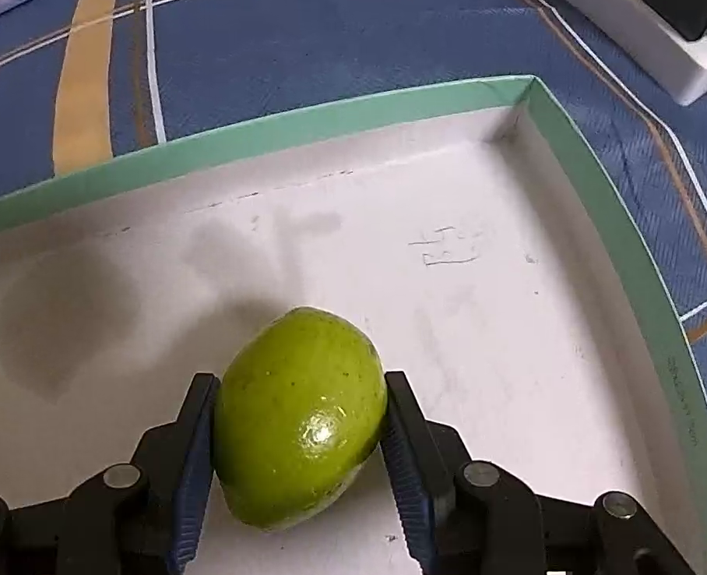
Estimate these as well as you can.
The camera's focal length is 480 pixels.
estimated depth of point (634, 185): 15.8 centimetres.
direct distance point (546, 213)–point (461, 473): 10.4 centimetres.
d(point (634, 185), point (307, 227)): 12.6 centimetres.
